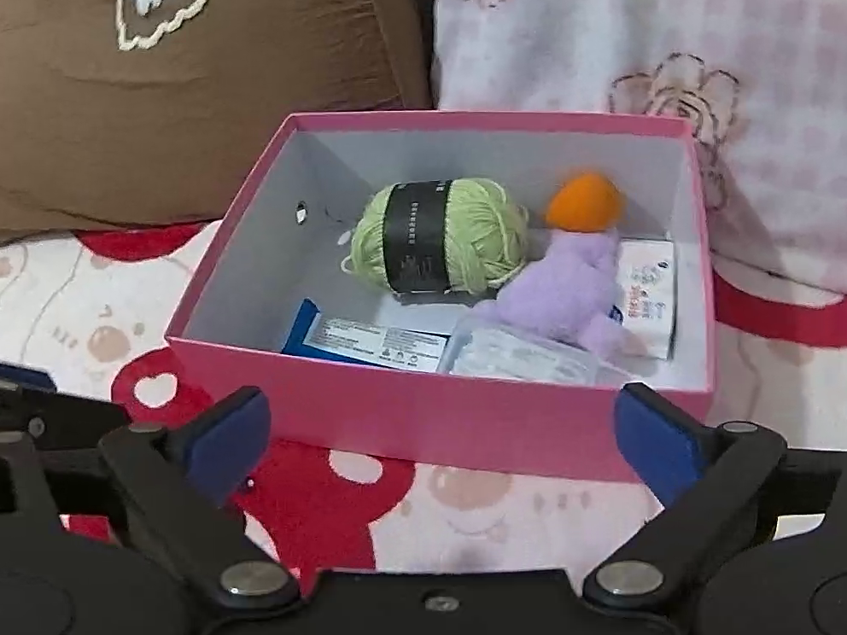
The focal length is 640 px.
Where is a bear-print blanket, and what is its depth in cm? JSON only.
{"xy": [63, 324], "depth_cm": 49.4}
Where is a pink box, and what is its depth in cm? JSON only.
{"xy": [277, 251], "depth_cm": 44.8}
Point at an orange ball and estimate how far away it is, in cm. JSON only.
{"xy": [585, 205], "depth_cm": 42.5}
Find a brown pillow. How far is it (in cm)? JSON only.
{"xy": [73, 120], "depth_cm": 53.1}
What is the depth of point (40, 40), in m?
0.554
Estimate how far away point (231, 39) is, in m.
0.472
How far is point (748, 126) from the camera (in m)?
0.392
